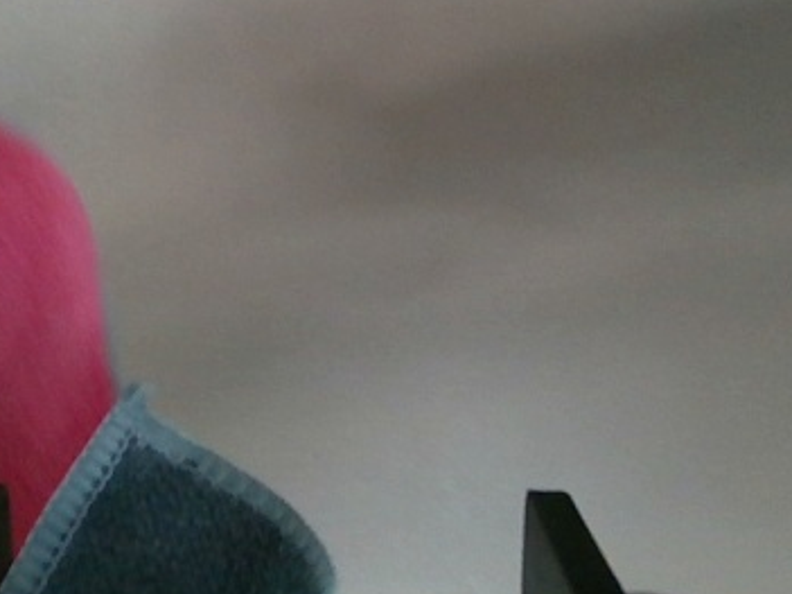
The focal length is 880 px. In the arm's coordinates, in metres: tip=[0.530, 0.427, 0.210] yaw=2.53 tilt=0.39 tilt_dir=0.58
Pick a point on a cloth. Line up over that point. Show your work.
Cloth: at (170, 590)
Spot straight below the gripper: (275, 506)
Gap right in the image ≈ -0.015 m
Gap up in the image ≈ -0.003 m
Image right, in the arm's axes = (cos(yaw), sin(yaw)) = (cos(2.53), sin(2.53)) = (-0.819, 0.574)
Image up, in the arm's axes = (-sin(yaw), cos(yaw)) = (-0.574, -0.819)
Move = gap right × image right + gap up × image up = -0.015 × (-0.819, 0.574) + (-0.003) × (-0.574, -0.819) = (0.014, -0.006) m
Goal = tip + move = (0.530, 0.427) + (0.014, -0.006) = (0.544, 0.421) m
Length of the move = √(0.014² + (-0.006)²) = 0.015 m
Lined up before moving (within 0.02 m)? 0.015 < 0.02, so yes
